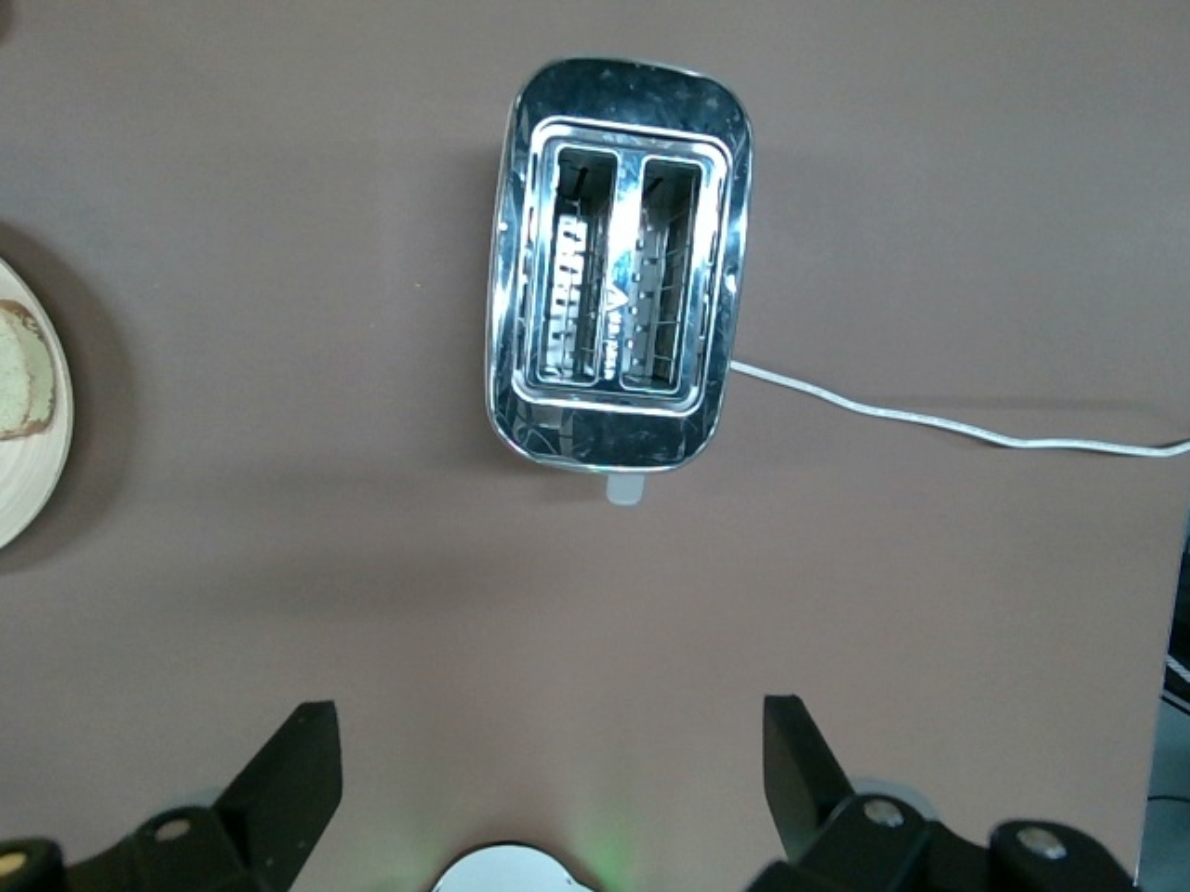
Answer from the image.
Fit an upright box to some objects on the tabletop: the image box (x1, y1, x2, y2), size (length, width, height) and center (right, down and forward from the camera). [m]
- silver toaster: [485, 58, 751, 474]; [0.242, 0.150, 0.182]; [0.006, -0.119, 0.526] m

